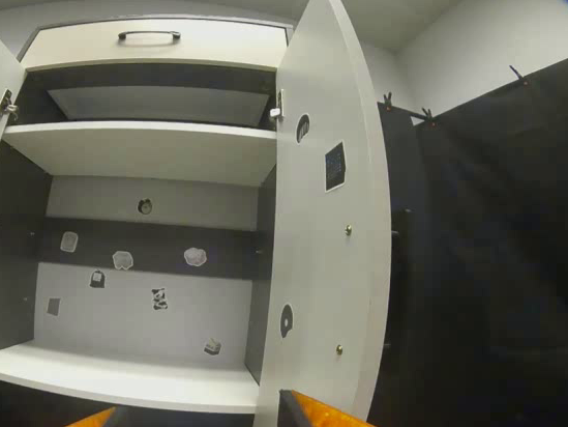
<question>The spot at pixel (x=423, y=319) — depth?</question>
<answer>100.8 cm</answer>
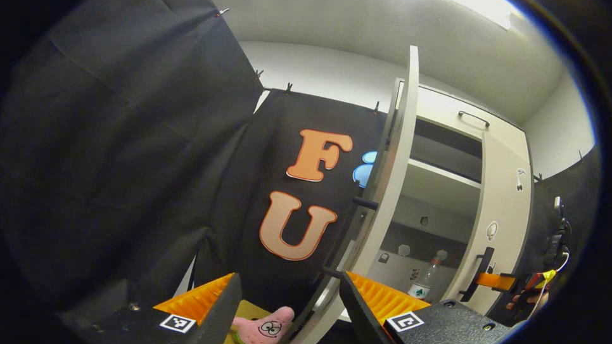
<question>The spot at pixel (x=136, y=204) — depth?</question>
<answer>45.7 cm</answer>
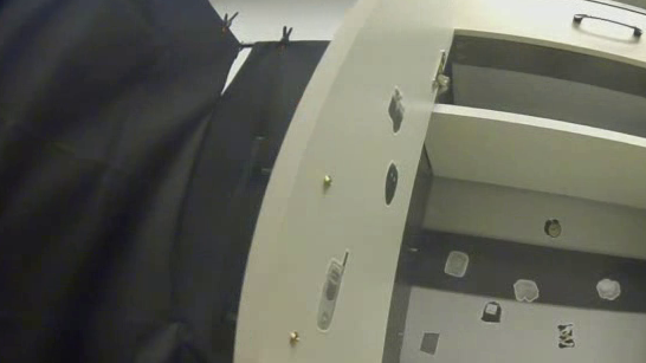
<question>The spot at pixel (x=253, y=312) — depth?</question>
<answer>16.1 cm</answer>
